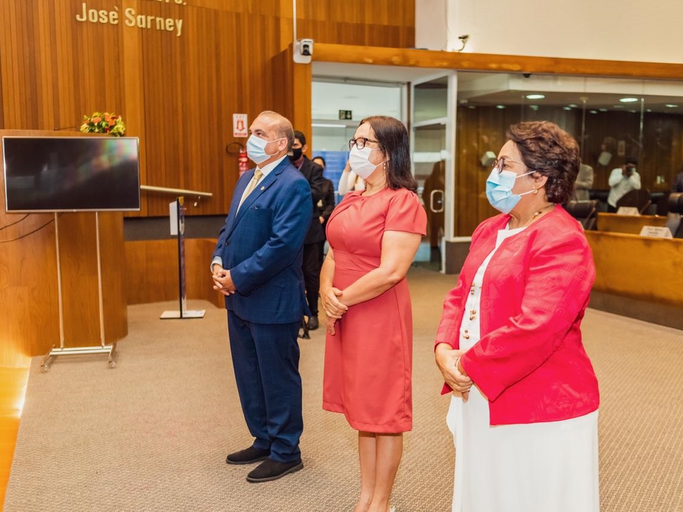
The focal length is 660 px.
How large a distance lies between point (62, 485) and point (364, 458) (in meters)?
1.46

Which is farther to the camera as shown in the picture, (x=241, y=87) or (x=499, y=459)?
(x=241, y=87)

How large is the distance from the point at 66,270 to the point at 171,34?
3.78 m

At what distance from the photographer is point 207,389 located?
4.43 metres

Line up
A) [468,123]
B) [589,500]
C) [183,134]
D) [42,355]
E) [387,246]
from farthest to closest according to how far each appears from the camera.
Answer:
[468,123] → [183,134] → [42,355] → [387,246] → [589,500]

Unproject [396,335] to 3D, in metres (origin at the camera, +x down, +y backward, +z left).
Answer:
(0.30, -2.48, -0.21)

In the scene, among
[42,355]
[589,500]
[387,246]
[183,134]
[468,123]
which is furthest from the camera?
[468,123]

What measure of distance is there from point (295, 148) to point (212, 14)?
3693 mm

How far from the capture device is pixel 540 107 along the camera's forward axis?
961 cm

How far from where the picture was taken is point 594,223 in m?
8.08

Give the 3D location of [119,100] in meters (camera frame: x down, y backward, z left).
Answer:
(-1.78, -7.55, 2.54)

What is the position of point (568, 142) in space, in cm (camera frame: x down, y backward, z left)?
(-31, -179, -62)

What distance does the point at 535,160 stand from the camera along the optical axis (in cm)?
178

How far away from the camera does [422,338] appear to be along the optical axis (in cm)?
581

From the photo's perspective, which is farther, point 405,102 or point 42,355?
point 405,102

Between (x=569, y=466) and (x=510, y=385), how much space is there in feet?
0.82

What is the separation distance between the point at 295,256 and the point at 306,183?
350 mm

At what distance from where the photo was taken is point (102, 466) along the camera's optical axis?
10.7 feet

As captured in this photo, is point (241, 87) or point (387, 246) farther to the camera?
point (241, 87)

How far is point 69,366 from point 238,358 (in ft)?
8.01

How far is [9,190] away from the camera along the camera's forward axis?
15.4 feet

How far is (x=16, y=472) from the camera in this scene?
10.4 feet

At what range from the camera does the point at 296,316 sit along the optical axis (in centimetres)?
306
